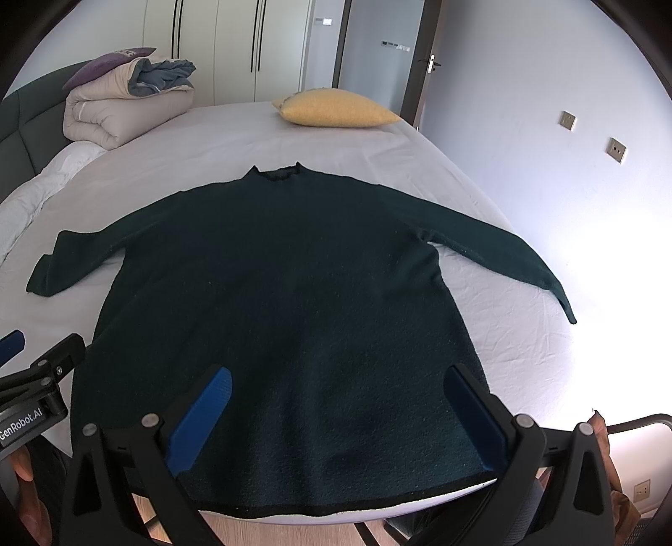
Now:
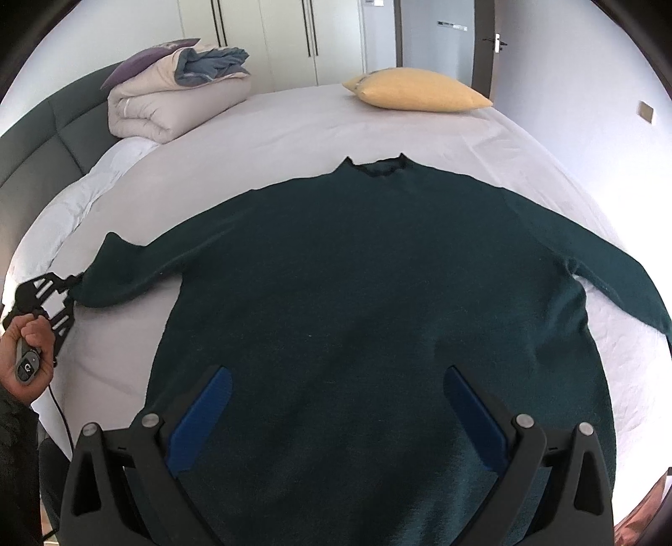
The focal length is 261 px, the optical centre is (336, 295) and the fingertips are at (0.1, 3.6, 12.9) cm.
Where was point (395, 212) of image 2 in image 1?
[281, 205]
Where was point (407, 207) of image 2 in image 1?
[291, 201]
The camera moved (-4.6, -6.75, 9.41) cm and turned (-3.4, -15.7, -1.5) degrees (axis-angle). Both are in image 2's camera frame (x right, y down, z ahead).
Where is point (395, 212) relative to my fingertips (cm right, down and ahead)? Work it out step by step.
In image 1: (281, 205)
Lens distortion: too large to triangulate
Depth ≈ 28.4 cm
Right of the camera ≈ 6.8 cm
Down from the camera ≈ -9.5 cm
From the fingertips = (right, down, depth) - fingertips = (6.8, -9.5, 28.4) - (0.1, 3.6, 12.9) = (6.7, -13.1, 15.5) cm
If I closed now, would that point be between the fingertips? no
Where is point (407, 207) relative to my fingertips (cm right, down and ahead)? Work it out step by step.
In image 1: (291, 201)
Lens distortion: too large to triangulate
Depth ≈ 28.8 cm
Right of the camera ≈ 8.4 cm
Down from the camera ≈ -10.4 cm
From the fingertips = (right, down, depth) - fingertips = (8.4, -10.4, 28.8) - (0.1, 3.6, 12.9) = (8.3, -14.0, 15.9) cm
If I closed now, would that point be between the fingertips? no
